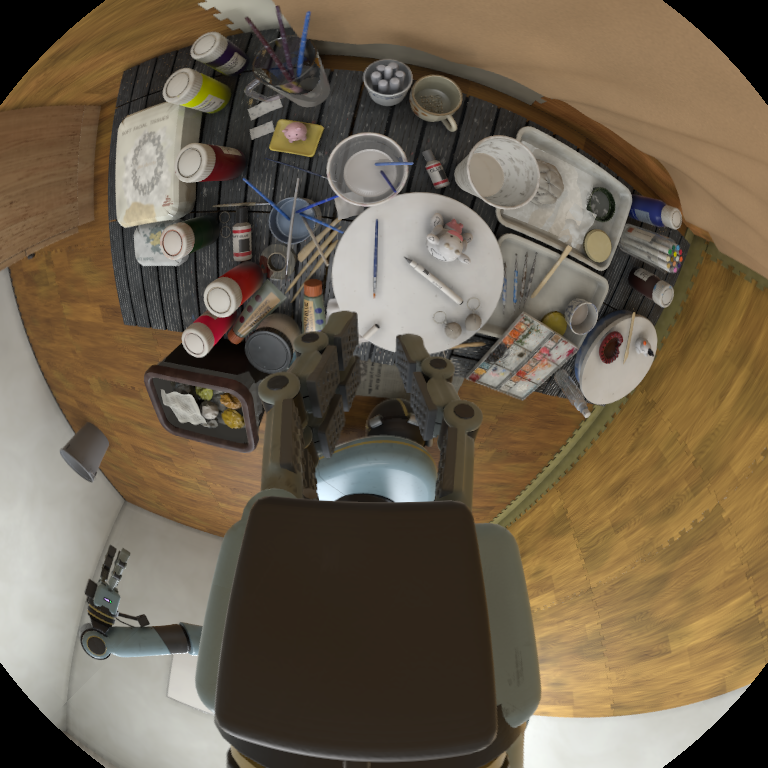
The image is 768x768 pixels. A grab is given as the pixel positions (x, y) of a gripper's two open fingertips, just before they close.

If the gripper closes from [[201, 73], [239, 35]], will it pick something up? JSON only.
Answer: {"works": false, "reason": "blocked"}

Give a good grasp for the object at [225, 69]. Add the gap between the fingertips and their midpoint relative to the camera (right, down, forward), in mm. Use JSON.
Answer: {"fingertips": [[199, 67], [231, 35]], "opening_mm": 73, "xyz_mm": [-256, -504, 153]}

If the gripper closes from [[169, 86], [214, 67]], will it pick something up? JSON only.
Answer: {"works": true}

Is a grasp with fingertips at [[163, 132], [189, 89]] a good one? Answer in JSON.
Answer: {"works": false, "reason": "finger_hits_object"}

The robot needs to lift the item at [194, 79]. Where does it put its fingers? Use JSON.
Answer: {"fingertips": [[176, 110], [203, 67]]}

